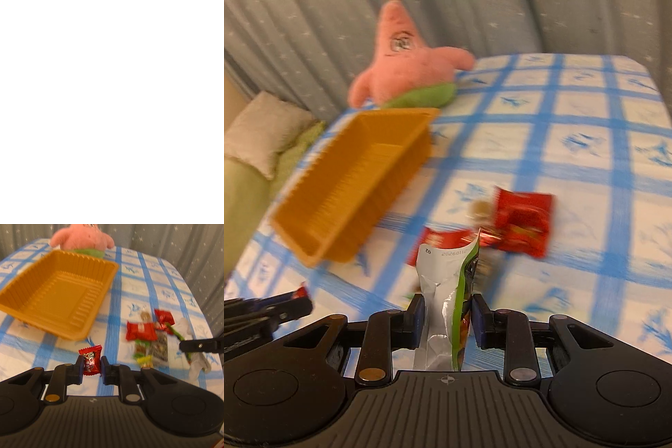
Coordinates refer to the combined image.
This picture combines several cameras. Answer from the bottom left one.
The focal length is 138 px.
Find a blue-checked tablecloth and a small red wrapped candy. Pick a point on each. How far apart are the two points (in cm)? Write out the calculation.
Blue-checked tablecloth: pixel (10, 337), depth ≈ 24.8 cm
Small red wrapped candy: pixel (90, 360), depth ≈ 14.8 cm
Gap across the image ≈ 17.0 cm
Depth gap = 24.8 - 14.8 = 10.0 cm
Straight-line distance = sqrt(gap across the image^2 + depth gap^2) = sqrt(17.0^2 + 10.0^2) = 19.7 cm
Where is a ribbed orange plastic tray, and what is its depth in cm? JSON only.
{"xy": [58, 295], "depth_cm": 34.1}
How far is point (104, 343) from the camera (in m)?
0.271
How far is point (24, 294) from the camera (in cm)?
30.1
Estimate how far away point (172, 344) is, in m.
0.284
